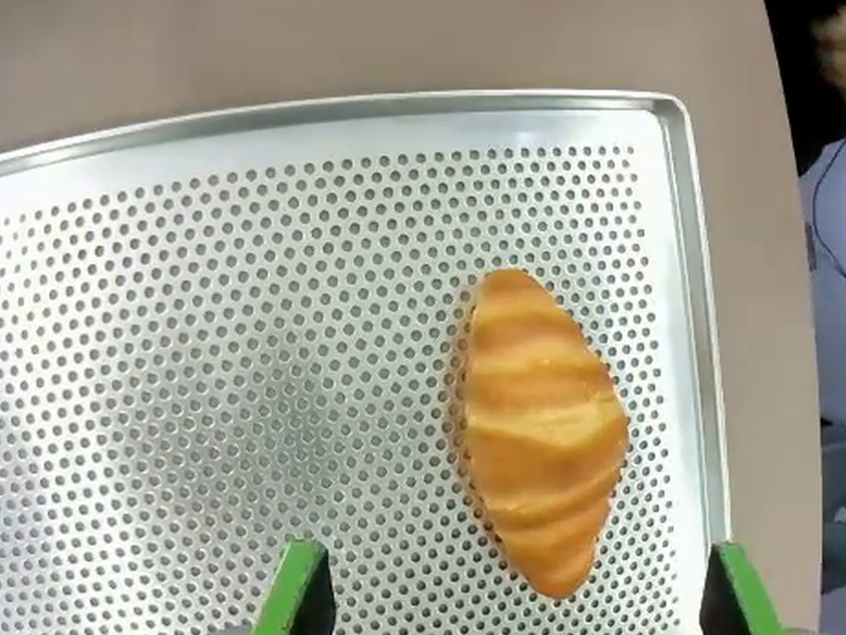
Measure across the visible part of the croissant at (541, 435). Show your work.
Actual span ≈ 13.5 cm
Opposite edges: (541, 283), (541, 593)
Span in the image = 593 - 283 = 310 px
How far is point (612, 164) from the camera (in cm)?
31.3
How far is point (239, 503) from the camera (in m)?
0.261
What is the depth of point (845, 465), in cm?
99.8
